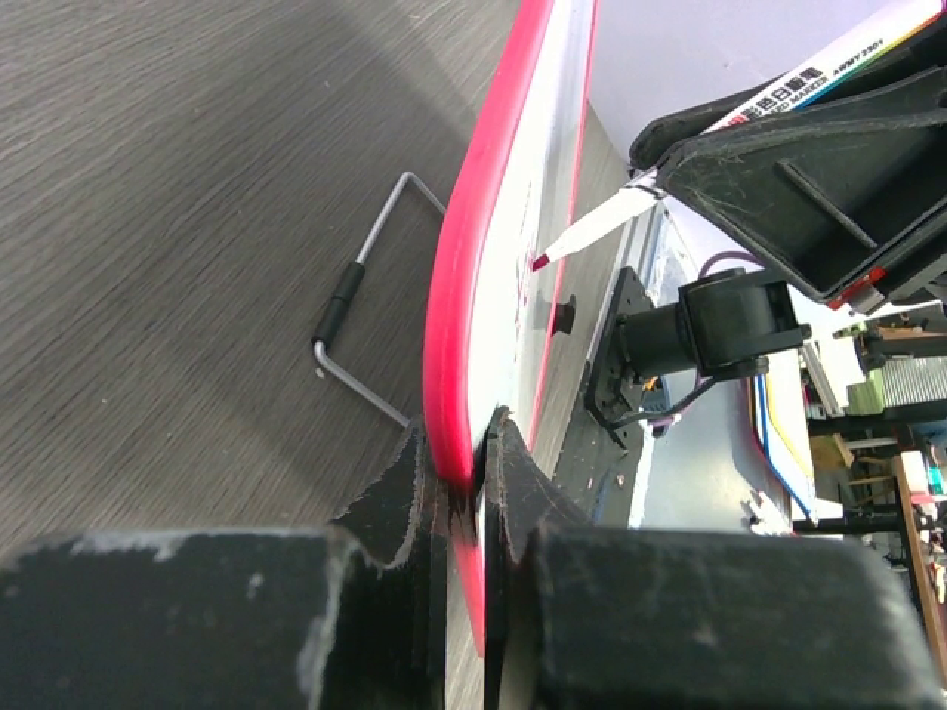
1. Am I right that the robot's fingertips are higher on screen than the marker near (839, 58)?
No.
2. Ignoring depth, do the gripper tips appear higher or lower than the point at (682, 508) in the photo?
Higher.
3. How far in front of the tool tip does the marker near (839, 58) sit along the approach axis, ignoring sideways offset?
About 88 mm.
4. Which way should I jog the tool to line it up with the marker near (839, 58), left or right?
Right.
